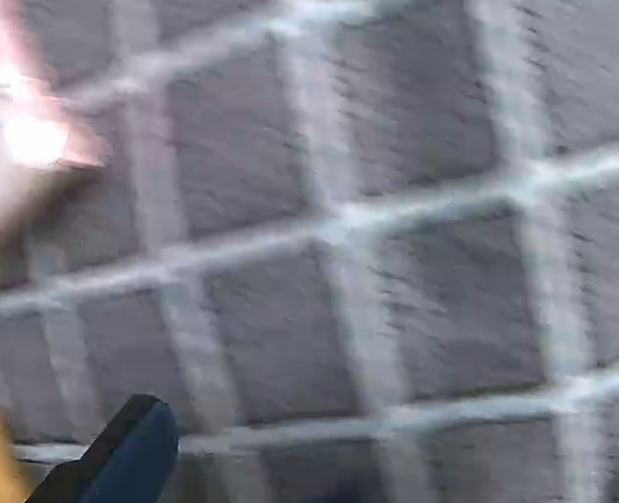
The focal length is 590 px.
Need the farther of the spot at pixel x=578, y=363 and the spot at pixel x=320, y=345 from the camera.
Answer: the spot at pixel x=320, y=345
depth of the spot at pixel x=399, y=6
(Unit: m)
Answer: 0.117 m
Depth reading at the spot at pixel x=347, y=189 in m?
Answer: 0.129 m
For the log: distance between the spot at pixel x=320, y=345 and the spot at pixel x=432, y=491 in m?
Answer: 0.046 m
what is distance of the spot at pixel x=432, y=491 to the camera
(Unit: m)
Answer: 0.136 m
